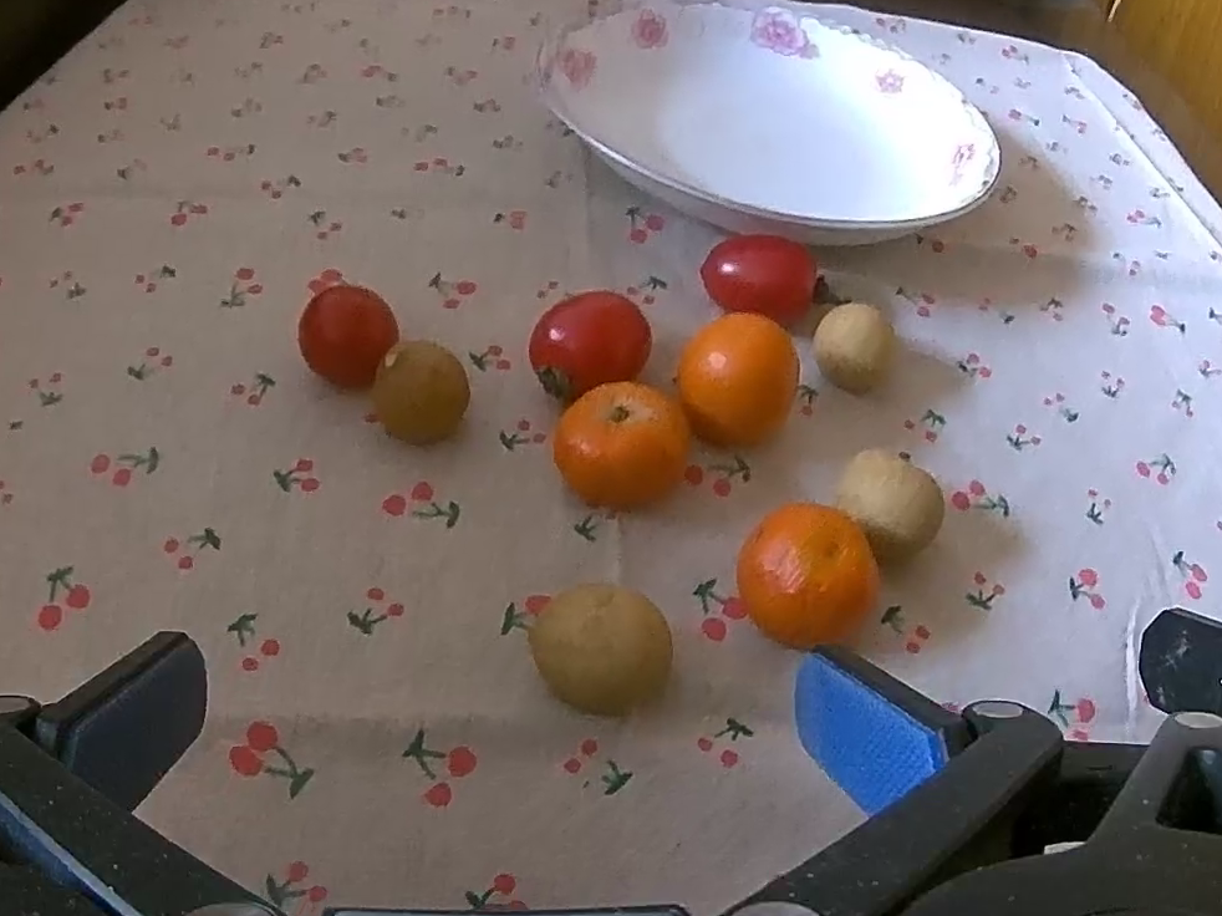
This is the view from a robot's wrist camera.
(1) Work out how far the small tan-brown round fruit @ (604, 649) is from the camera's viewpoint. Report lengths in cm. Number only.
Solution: 20
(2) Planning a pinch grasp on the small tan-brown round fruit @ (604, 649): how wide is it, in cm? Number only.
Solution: 3
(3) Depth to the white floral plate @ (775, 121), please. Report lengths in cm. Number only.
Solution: 37
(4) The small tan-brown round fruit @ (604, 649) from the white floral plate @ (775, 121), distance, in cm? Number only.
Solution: 27
